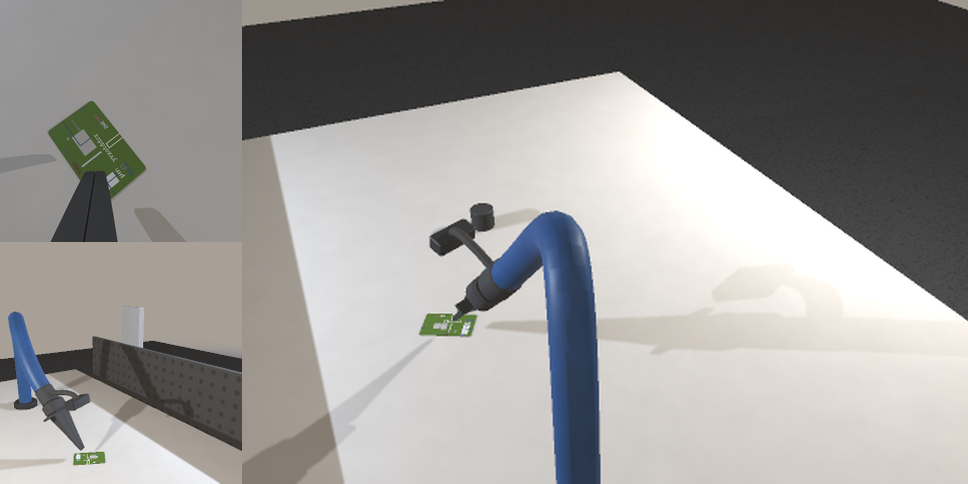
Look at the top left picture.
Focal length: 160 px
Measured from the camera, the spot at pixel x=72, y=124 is 16.1 centimetres away.
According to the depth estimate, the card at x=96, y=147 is 15.6 centimetres from the camera.
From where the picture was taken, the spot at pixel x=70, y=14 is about 19.6 centimetres away.
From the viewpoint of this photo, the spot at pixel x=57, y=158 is 15.4 centimetres away.
